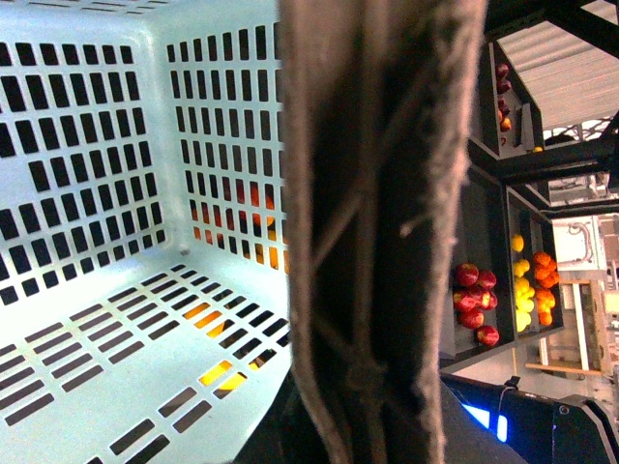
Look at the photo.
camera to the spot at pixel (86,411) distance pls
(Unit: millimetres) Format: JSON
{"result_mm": 224}

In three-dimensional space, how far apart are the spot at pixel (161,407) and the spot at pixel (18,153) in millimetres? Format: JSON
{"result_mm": 187}

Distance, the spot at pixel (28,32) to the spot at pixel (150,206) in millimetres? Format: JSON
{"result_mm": 142}

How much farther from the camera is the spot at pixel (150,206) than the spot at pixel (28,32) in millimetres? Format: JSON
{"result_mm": 88}

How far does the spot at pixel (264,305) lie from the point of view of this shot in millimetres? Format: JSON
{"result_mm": 306}

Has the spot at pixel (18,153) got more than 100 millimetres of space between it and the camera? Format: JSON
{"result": true}

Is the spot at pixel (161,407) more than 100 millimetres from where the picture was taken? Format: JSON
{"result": true}

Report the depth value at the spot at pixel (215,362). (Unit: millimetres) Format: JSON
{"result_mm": 259}

